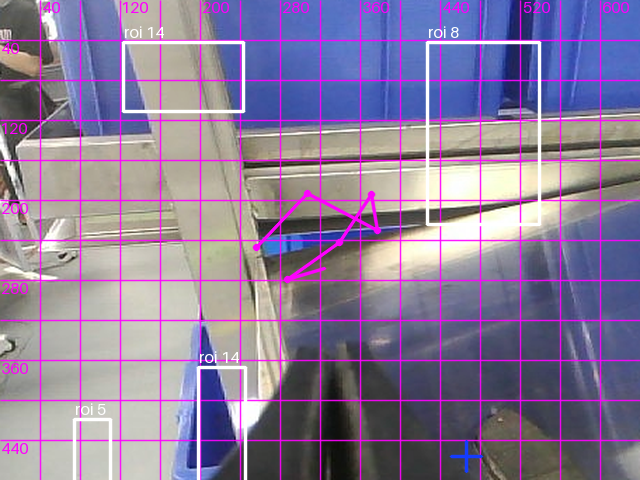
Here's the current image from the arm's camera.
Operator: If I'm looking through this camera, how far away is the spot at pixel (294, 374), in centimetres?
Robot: Around 10.8 centimetres
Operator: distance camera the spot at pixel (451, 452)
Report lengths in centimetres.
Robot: Around 35.0 centimetres
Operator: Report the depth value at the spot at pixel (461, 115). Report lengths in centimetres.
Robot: Around 72.8 centimetres
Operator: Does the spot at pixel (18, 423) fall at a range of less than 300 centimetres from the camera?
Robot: Yes
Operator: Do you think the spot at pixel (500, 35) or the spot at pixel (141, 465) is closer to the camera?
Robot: The spot at pixel (500, 35)
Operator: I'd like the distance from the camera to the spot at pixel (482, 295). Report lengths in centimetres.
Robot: Around 48.4 centimetres
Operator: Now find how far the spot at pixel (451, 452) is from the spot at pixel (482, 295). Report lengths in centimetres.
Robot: Around 15.7 centimetres
